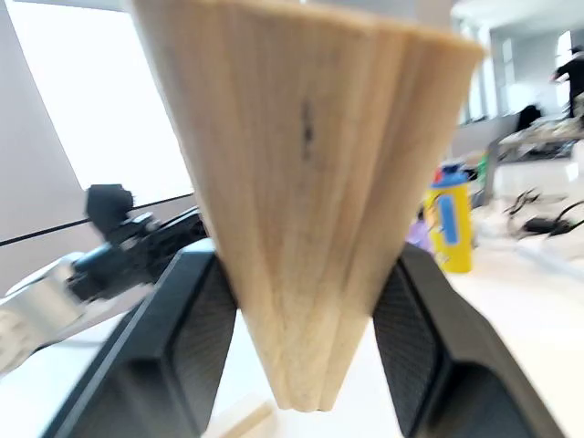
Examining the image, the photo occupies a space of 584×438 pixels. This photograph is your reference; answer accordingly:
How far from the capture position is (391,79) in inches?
1.76

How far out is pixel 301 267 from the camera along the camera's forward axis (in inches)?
2.66

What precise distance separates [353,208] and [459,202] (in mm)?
562

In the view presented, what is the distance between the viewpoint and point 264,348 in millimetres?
97

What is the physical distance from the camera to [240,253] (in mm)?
67

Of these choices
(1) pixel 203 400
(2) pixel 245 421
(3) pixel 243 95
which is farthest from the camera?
(2) pixel 245 421

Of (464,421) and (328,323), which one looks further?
(328,323)

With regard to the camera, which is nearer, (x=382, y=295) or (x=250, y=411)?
(x=382, y=295)

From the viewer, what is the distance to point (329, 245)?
0.208ft

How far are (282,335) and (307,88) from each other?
7.2 cm

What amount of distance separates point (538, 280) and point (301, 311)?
61.2 cm

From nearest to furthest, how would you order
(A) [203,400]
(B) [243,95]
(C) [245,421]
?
1. (B) [243,95]
2. (A) [203,400]
3. (C) [245,421]

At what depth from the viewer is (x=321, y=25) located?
40 millimetres

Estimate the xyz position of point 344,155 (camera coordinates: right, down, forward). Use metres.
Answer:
(0.009, -0.014, 0.052)

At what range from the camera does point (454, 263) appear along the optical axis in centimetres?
57.9

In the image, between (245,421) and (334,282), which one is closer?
(334,282)

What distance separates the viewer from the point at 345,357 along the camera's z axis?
101 millimetres

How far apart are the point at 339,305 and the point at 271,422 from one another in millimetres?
340

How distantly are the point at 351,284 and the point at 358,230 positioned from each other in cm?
1.7

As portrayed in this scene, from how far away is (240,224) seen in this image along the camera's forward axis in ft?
0.203

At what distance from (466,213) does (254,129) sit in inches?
23.55

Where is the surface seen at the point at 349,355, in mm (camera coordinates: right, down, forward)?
(19, 45, 101)

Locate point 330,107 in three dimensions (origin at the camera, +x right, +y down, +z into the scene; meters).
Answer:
(0.006, -0.021, 0.047)
